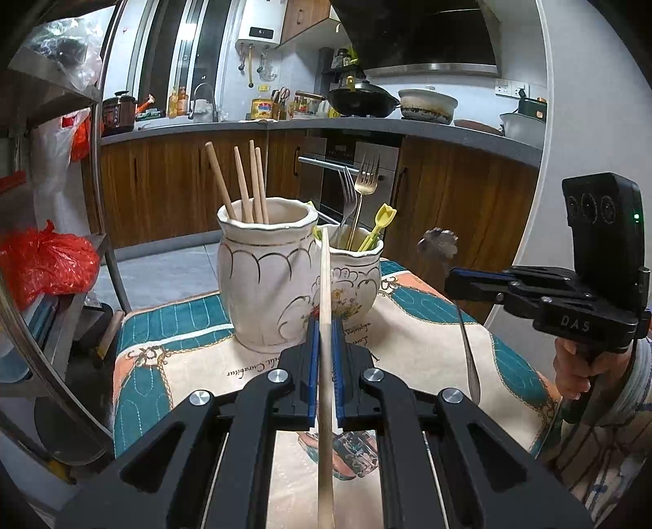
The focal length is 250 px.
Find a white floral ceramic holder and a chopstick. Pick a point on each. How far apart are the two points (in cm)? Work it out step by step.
White floral ceramic holder: at (268, 265), depth ≈ 18.2 cm
Chopstick: at (247, 213), depth ≈ 21.8 cm
Difference in the image plane ≈ 5.5 cm
Depth difference = 21.8 - 18.2 = 3.6 cm
Distance = sqrt(difference in the image plane^2 + depth difference^2) = sqrt(5.5^2 + 3.6^2) = 6.6 cm
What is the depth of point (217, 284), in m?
1.19
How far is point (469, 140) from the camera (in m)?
0.45
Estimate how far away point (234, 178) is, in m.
1.43
